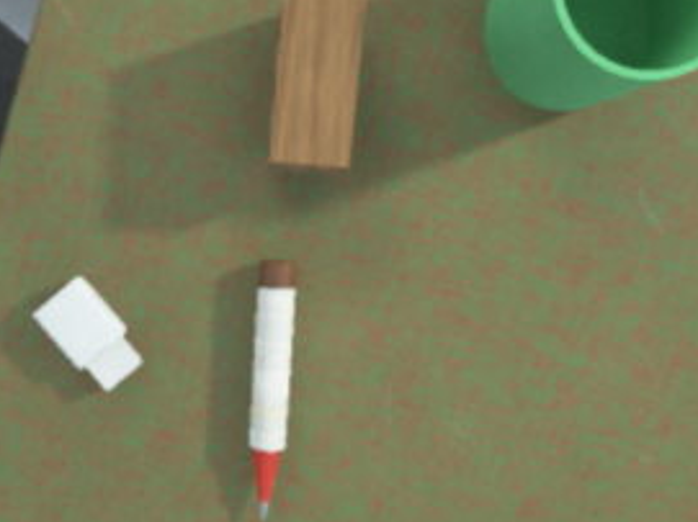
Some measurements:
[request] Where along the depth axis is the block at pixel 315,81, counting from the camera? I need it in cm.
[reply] 37.5 cm.
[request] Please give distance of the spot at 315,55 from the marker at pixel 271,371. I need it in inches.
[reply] 5.8 in.
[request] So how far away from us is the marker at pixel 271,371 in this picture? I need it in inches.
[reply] 16.1 in.
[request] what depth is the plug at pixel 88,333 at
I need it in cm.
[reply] 39.8 cm.
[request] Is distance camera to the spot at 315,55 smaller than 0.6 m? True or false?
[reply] True.
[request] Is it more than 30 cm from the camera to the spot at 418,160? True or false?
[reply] True.
